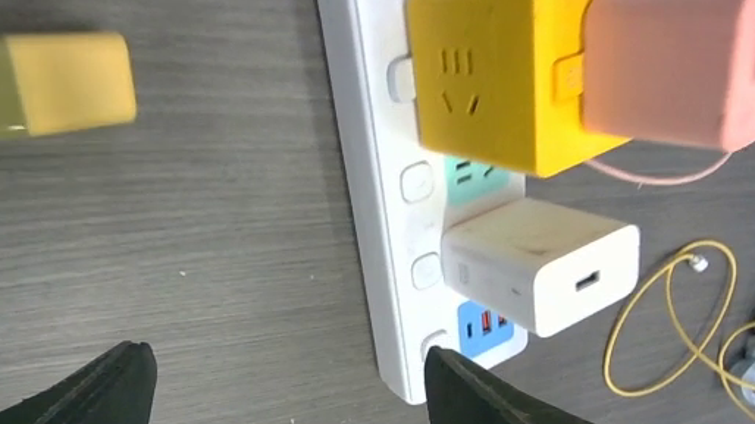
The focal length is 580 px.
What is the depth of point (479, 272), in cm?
23.5
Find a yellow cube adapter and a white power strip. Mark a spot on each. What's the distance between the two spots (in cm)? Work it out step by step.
Yellow cube adapter: at (30, 84), depth ≈ 15.6 cm
White power strip: at (409, 192), depth ≈ 23.7 cm
Gap in the image plane ≈ 12.0 cm
Depth gap = 23.7 − 15.6 = 8.1 cm
Straight-line distance = √(gap in the image plane² + depth gap²) = √(12.0² + 8.1²) = 14.5 cm
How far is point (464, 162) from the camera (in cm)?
24.3
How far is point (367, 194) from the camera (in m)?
0.240
